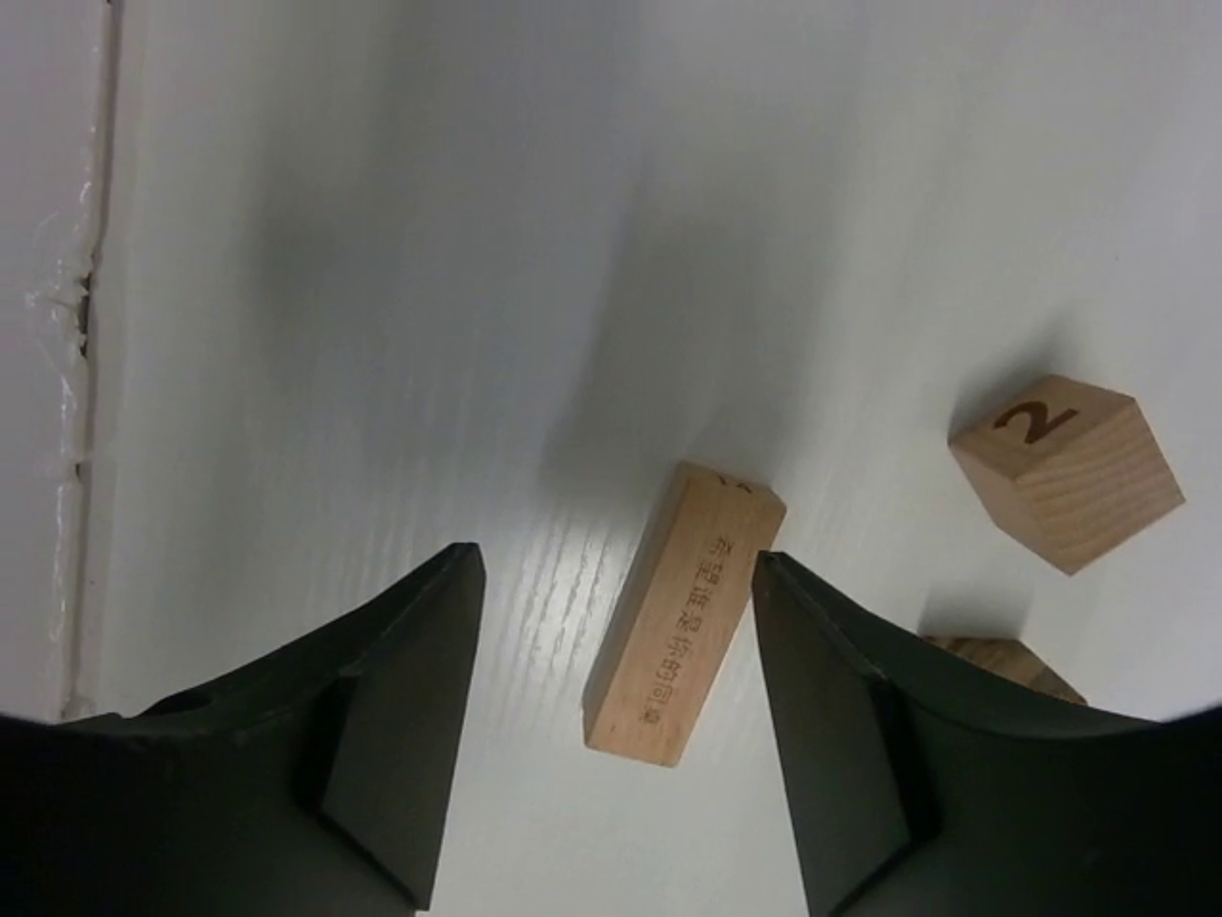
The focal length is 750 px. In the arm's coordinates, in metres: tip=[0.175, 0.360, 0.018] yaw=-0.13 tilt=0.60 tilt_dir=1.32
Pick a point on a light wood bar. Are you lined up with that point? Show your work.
Light wood bar: pixel (686, 612)
Going straight down, the gripper lands at: (599, 519)
Offset right in the picture ≈ 0.020 m
Offset up in the picture ≈ -0.020 m
Picture right, in the arm's axes = (cos(yaw), sin(yaw)) = (cos(-0.13), sin(-0.13)) = (0.992, -0.130)
Picture up, in the arm's axes = (-sin(yaw), cos(yaw)) = (0.130, 0.992)
Move = offset right × picture right + offset up × picture up = 0.020 × (0.992, -0.130) + (-0.020) × (0.130, 0.992) = (0.017, -0.022) m
Target = tip + move = (0.175, 0.360) + (0.017, -0.022) = (0.192, 0.338) m
Distance to move = √(0.017² + (-0.022)²) = 0.028 m
Lined up (within 0.02 m)? 0.028 ≥ 0.02, so no
